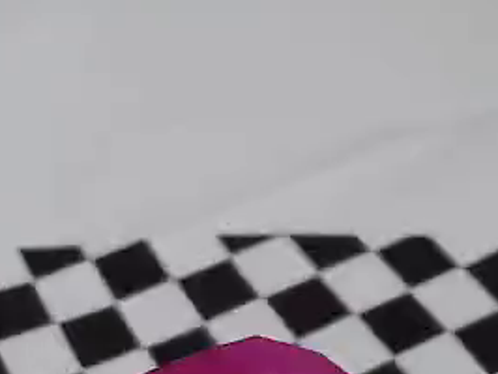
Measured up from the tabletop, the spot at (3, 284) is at 0 millimetres.
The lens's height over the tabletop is 234 millimetres.
